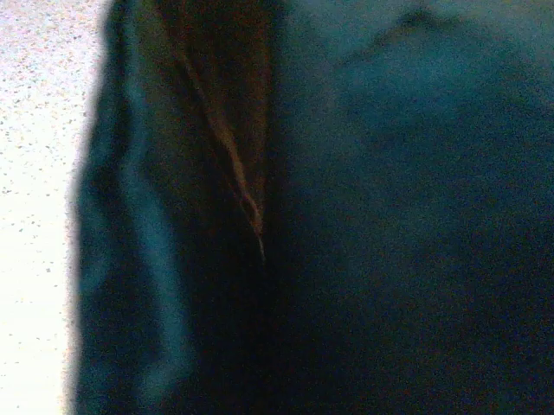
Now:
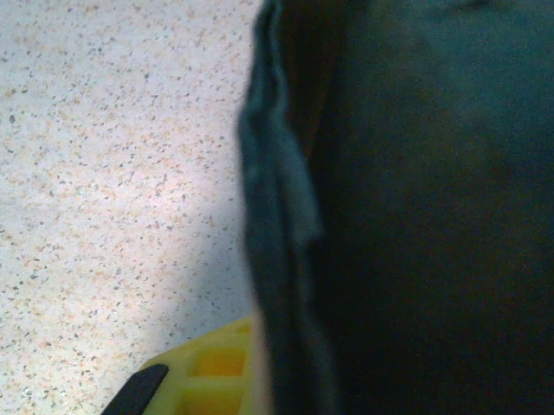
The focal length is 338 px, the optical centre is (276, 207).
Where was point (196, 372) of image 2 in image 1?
on the gripper
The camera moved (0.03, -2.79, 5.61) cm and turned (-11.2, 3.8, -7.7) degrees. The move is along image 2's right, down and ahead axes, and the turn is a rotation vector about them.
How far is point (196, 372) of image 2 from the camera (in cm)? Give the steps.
Match in image 1: it moves with the camera, so can't triangulate
Depth by eye: about 6.4 cm
